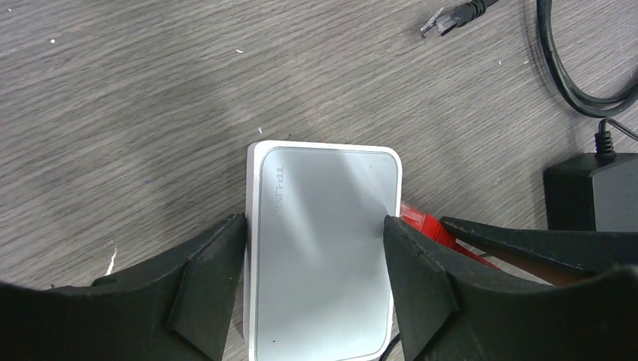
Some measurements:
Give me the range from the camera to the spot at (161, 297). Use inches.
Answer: 2.8in
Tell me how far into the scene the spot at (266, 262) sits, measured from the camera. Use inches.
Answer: 5.3in
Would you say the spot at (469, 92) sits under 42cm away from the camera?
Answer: Yes
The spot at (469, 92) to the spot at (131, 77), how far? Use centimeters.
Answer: 17.4cm
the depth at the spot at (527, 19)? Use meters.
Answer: 0.197m
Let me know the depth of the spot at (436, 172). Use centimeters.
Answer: 18.6cm
